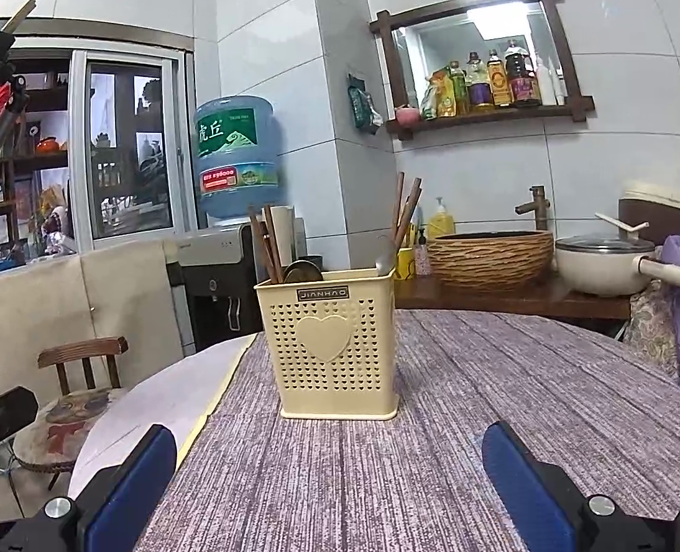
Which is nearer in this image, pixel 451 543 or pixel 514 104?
pixel 451 543

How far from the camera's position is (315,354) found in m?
0.391

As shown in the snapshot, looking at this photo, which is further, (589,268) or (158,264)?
(158,264)

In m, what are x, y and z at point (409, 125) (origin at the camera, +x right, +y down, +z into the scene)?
(0.254, -0.554, 1.305)

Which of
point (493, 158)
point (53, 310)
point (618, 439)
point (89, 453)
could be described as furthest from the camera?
point (493, 158)

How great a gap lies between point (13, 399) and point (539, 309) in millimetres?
931

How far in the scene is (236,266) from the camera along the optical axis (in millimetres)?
1039

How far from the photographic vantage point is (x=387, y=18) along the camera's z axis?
1300mm

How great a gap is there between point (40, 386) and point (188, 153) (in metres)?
0.926

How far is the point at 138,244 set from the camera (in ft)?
3.571

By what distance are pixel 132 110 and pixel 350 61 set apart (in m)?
0.791

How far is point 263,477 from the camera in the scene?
0.982 feet

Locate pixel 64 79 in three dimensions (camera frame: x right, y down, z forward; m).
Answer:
(-0.931, -0.717, 0.939)

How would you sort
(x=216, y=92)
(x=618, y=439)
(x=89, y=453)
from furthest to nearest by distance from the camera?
(x=216, y=92) > (x=89, y=453) > (x=618, y=439)

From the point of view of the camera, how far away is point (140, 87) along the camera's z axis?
1.137 metres

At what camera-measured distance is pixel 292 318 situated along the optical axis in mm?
388

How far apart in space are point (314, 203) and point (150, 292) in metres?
0.598

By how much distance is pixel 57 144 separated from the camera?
0.973 m

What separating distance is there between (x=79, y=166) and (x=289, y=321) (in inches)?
38.82

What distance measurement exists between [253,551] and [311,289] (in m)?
0.246

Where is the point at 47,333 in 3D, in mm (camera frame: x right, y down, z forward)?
(-799, 134, 814)

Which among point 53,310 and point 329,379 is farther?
point 53,310

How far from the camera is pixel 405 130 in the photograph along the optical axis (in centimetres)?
135.4
